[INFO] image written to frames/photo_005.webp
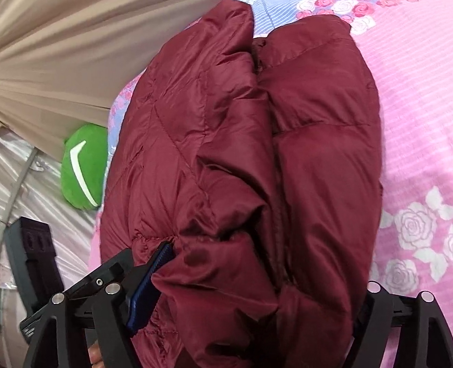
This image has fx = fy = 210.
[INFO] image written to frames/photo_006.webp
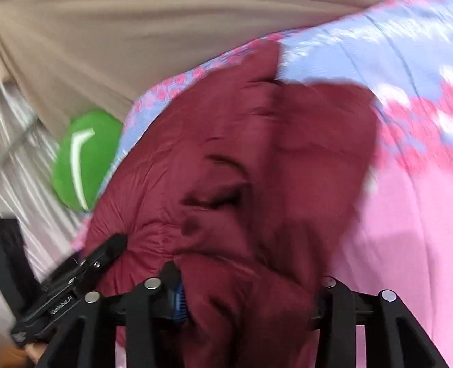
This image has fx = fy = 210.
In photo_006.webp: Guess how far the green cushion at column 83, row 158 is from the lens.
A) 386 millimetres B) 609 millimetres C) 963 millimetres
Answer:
B
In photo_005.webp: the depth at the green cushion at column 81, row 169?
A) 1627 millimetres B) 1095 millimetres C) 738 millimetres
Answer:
C
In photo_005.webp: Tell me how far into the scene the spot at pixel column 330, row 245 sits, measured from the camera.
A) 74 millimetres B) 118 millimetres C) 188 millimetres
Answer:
A
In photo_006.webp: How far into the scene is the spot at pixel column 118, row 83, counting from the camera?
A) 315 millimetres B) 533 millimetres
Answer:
B
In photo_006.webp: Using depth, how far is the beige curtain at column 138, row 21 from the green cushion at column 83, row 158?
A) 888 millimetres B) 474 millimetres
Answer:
B
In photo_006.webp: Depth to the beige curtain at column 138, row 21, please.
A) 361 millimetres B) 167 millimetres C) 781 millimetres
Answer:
A
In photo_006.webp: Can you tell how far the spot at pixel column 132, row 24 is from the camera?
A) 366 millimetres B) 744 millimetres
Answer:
A
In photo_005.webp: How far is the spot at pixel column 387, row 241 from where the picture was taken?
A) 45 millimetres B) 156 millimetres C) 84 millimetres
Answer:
C
